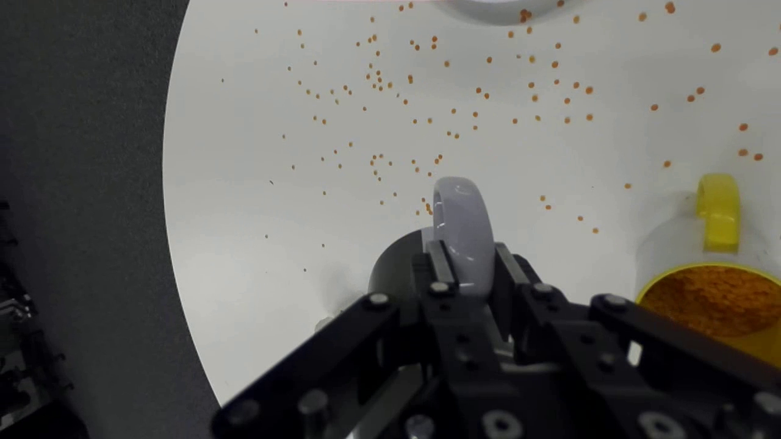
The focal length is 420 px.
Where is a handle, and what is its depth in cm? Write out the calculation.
Pixel: (465, 225)
Opposite edges: (432, 236), (493, 236)
Apparent size = 493 - 432 = 61 px
Physical size ≈ 2.4 cm
Distance = focal length × physical size / apparent size = 420 × 2.4 / 61 = 16.5 cm
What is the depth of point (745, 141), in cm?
27.8
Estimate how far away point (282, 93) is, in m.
0.477
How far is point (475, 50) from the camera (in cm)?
35.2
